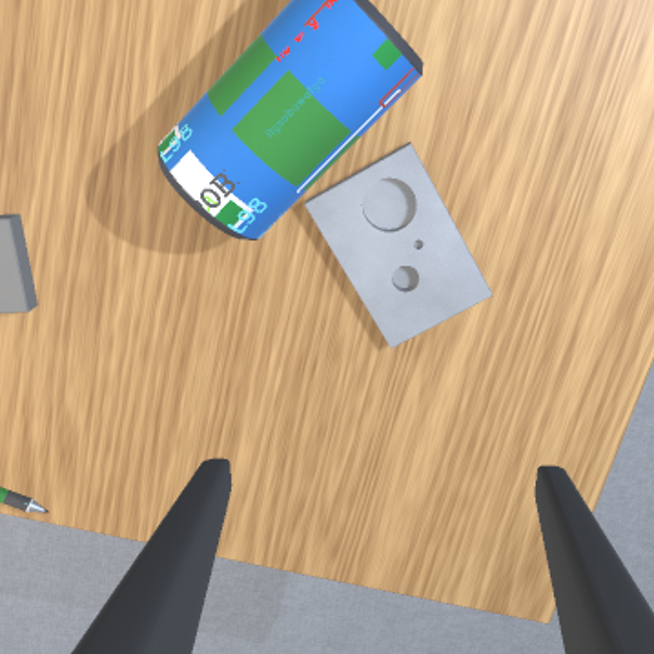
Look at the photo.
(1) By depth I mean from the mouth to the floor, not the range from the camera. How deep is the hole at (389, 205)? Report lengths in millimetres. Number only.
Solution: 7
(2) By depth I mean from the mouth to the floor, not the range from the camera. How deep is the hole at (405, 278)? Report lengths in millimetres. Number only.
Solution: 8
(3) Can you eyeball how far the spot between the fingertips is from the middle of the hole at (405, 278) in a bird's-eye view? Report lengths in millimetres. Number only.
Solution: 46
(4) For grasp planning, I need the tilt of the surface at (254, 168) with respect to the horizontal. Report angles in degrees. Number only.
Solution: 13
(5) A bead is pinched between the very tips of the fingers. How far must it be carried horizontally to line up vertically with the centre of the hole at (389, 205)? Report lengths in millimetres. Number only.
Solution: 6
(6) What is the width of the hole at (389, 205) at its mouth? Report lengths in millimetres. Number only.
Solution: 29
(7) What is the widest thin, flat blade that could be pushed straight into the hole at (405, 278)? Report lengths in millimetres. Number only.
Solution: 15
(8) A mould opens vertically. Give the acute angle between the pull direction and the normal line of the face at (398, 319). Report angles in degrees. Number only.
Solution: 0
